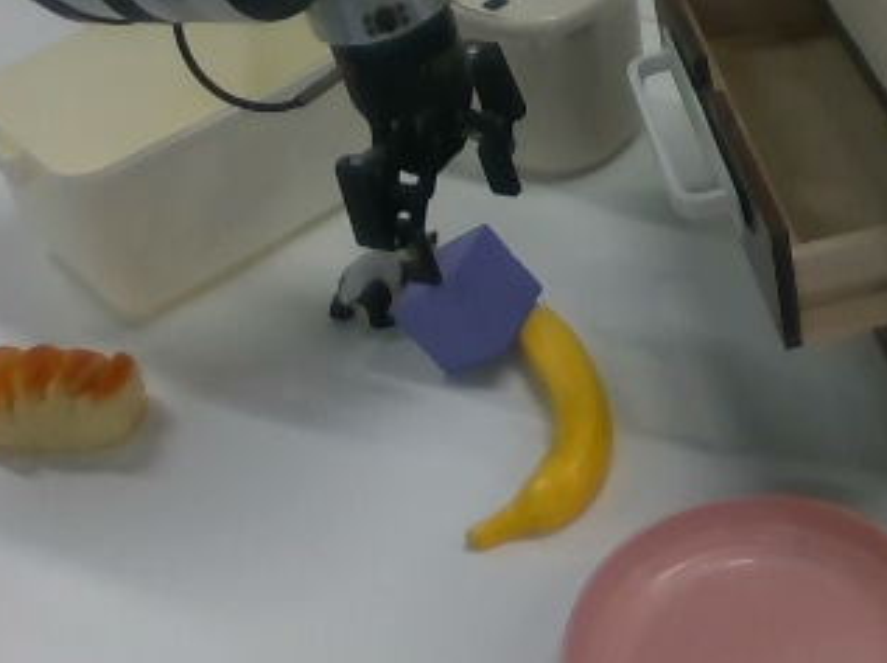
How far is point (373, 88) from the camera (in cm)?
97.0
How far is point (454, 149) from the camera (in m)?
1.030
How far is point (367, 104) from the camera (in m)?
0.980
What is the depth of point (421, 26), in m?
0.970
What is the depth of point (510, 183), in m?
1.088
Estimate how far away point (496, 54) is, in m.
1.056
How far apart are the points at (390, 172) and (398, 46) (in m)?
0.096
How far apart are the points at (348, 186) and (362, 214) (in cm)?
1.9
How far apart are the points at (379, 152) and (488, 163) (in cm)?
12.0
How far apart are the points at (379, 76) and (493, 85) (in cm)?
11.7
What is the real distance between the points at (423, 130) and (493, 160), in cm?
9.0
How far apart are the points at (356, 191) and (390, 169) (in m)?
0.042
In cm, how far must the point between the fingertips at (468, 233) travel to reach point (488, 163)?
4.9
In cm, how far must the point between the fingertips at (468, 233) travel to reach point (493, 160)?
5.0
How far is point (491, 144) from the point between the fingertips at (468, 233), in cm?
5.8
